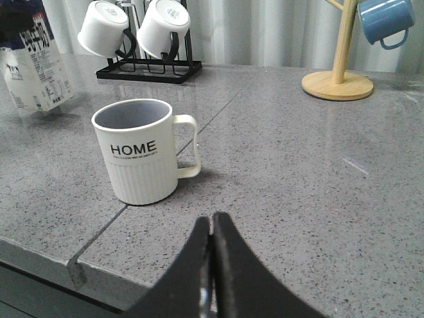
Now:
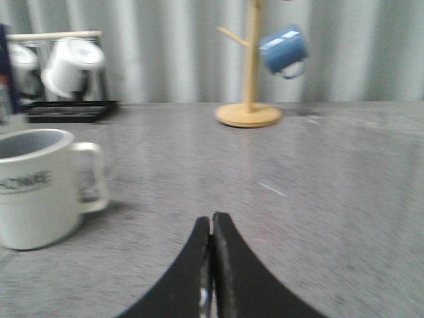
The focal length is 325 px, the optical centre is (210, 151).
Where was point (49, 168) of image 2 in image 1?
[158, 140]
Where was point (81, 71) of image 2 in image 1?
[169, 33]
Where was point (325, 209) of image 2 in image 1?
[418, 203]
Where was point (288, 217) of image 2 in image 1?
[377, 207]
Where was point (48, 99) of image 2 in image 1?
[137, 56]
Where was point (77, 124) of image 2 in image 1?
[165, 85]
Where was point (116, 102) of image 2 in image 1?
[200, 62]
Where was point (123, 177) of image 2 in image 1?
[211, 144]
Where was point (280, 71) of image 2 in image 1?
[381, 41]
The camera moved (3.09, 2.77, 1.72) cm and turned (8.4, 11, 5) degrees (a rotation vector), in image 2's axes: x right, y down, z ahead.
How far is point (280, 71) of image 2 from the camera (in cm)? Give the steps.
Same point in image 1: (381, 41)
Lens distortion: small
Corrected for the turn = (381, 41) rotated by (-8.4, -11, -5) degrees = (296, 88)
Shift in y = 88 - 71 = 17 px
Pixels from centre = 88 - 151 = -63 px
Depth = (focal length · move down - pixels from centre · move ahead) / shift = (325 · 2.77 - (-63) · 1.72) / 17 = (900.25 - (-108.36)) / 17 = 1008.61 / 17 = 59.3 cm
